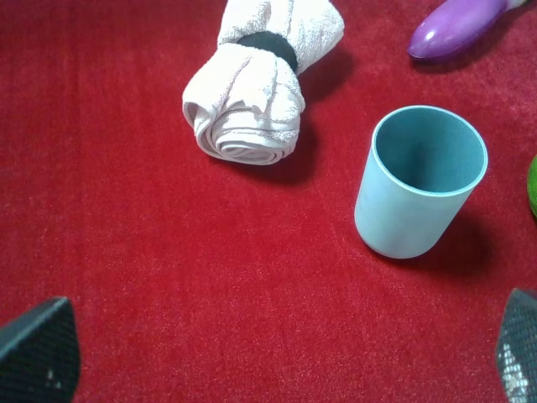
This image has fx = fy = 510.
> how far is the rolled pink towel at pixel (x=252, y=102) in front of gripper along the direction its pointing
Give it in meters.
0.252 meters.
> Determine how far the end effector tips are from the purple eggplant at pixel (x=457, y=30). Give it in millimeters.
436 millimeters.
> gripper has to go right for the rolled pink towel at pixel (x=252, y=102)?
Nope.
